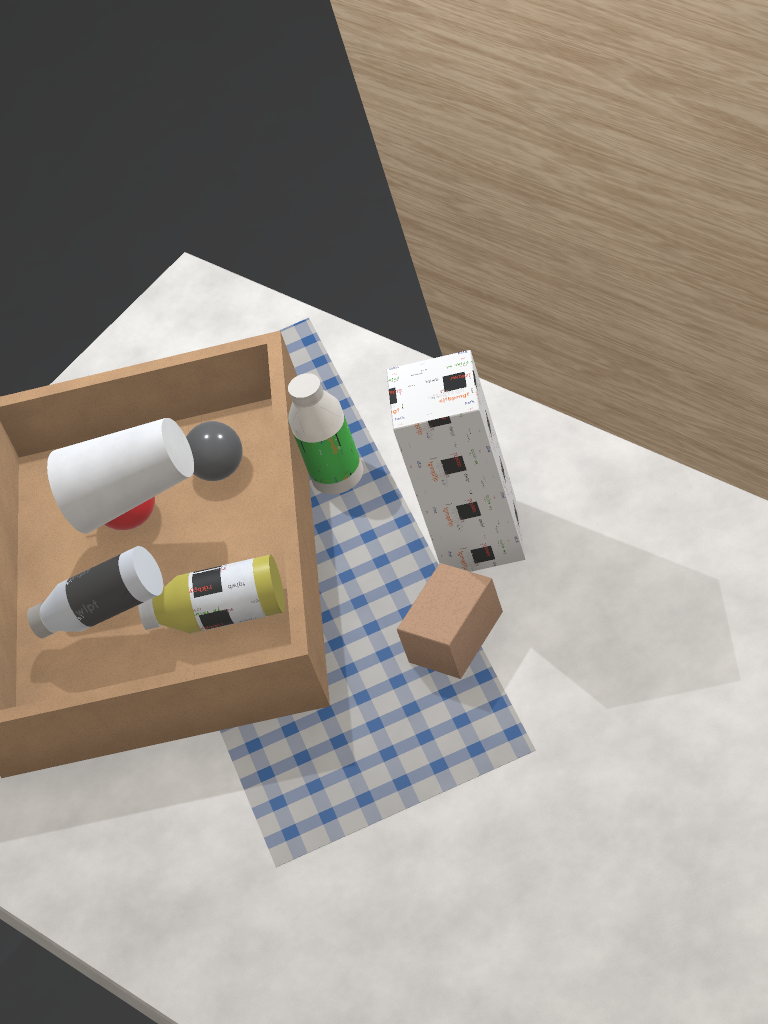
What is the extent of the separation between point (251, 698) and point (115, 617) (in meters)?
0.20

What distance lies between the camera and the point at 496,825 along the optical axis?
213.9 cm

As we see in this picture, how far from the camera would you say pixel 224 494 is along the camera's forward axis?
8.050 ft

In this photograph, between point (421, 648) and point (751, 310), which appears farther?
point (751, 310)

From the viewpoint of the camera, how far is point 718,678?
2.18m

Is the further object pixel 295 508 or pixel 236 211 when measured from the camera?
pixel 236 211

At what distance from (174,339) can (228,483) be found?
222mm

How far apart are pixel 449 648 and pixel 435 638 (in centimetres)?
1.5

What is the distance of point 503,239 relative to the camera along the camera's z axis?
2.87 metres

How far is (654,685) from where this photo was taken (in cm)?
219.4

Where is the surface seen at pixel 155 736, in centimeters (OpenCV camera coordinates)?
(-19.9, 19.6, 227.1)

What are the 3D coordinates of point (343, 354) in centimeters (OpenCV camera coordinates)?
(-4.0, -15.4, 254.4)

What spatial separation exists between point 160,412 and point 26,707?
15.63 inches

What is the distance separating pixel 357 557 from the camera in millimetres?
2366

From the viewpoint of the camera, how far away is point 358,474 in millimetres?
2424

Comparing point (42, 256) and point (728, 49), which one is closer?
point (728, 49)

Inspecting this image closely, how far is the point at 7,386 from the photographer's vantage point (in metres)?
3.89
